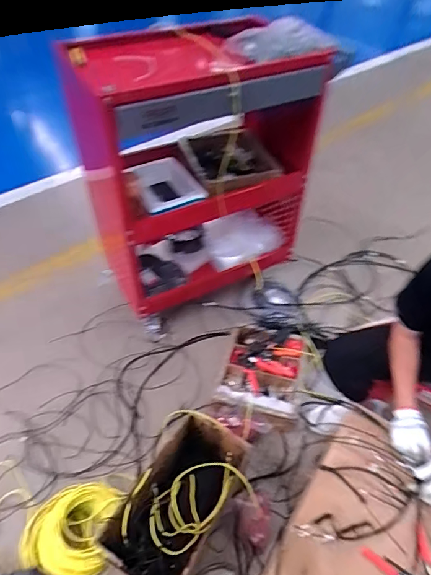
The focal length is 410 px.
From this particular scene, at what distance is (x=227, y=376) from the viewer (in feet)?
4.63

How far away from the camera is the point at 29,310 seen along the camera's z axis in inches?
63.53

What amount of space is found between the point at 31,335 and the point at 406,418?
4.287 feet

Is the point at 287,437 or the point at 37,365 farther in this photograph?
the point at 37,365

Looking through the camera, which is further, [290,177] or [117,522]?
[290,177]

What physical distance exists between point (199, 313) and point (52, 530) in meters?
0.84

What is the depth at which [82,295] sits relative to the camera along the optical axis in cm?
164.7

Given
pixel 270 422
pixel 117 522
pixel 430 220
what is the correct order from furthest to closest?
pixel 430 220, pixel 270 422, pixel 117 522

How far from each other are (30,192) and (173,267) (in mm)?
1119

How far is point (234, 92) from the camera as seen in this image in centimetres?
118.3

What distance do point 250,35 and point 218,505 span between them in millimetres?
1384

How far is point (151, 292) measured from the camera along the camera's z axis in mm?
1478

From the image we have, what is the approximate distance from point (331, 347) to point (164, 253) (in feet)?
2.56

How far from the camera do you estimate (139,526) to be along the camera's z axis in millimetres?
991

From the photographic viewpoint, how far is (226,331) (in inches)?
62.01

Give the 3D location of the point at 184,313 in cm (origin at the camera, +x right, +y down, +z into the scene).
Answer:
(-12.0, 10.3, 159.5)

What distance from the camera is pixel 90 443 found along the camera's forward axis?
50.72 inches

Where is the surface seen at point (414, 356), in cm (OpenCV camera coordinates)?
(54.5, 18.9, 111.1)

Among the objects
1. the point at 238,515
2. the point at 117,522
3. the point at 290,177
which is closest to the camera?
the point at 117,522

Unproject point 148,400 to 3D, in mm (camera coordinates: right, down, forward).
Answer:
(-232, 394, 1417)

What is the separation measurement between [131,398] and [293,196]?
95.8 cm

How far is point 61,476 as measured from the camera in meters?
1.23

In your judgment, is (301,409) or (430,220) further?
(430,220)
